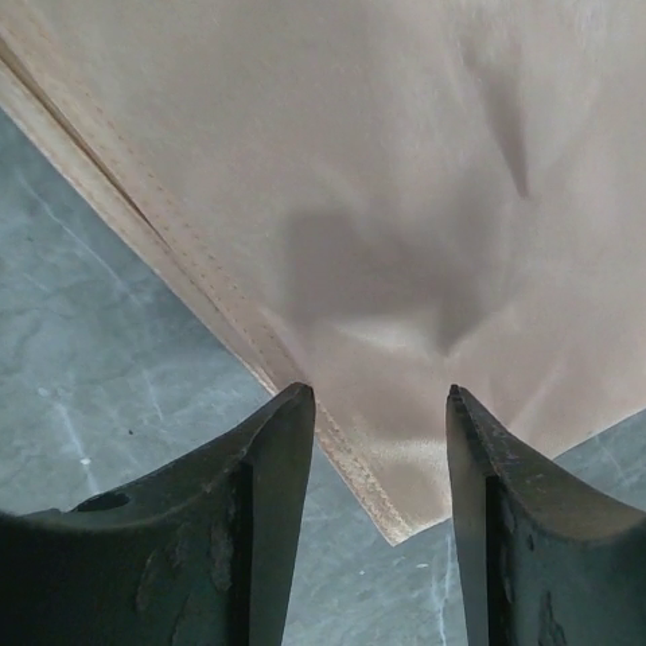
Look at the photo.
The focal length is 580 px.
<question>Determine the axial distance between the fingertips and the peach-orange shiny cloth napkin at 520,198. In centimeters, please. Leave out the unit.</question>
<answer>3.7</answer>
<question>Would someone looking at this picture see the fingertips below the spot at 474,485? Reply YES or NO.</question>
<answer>NO</answer>
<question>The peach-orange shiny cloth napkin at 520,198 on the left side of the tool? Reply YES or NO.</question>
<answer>NO</answer>
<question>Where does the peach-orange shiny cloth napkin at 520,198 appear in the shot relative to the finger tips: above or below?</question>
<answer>above</answer>
